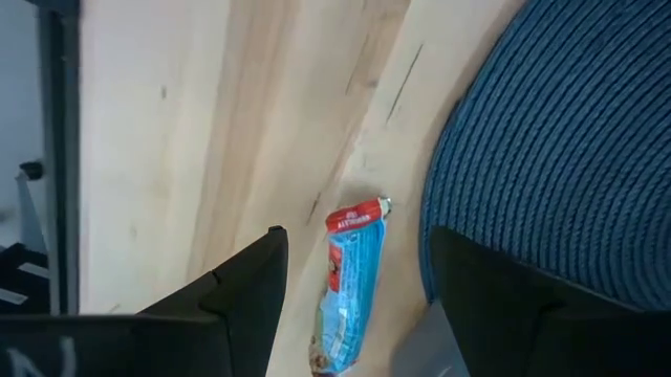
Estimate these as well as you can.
Q1. Say the move that gets the fingers lined up with the blue bar at (x=349, y=270).
A1. 3 mm left, 45 mm down

Q2. Please estimate how far the blue bar at (x=349, y=270) lies ahead of the gripper tips along its pointing axis.
A2. 52 mm

Q3. How far does the tray at (x=566, y=157) sit to either side of the jaws?
A3. 99 mm right

